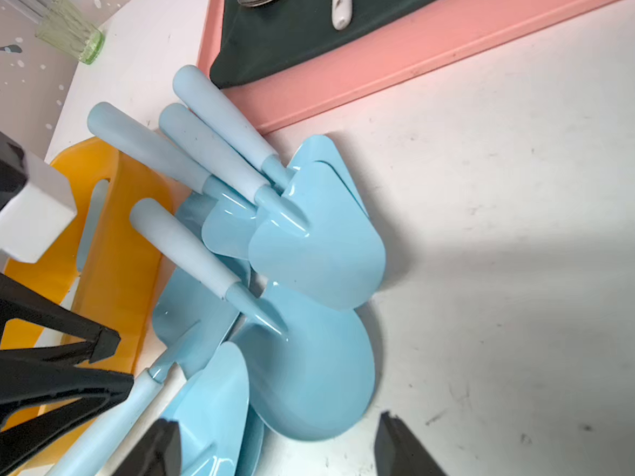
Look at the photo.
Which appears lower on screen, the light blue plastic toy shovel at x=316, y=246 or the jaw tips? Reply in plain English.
In the picture, the jaw tips appear lower than the light blue plastic toy shovel at x=316, y=246.
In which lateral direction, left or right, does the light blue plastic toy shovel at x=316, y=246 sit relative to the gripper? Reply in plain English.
Relative to the gripper, the light blue plastic toy shovel at x=316, y=246 is on the right.
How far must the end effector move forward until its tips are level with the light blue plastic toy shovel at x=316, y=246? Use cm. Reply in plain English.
Along where the gripper points, the separation between its tips and the light blue plastic toy shovel at x=316, y=246 is 11.8 cm.
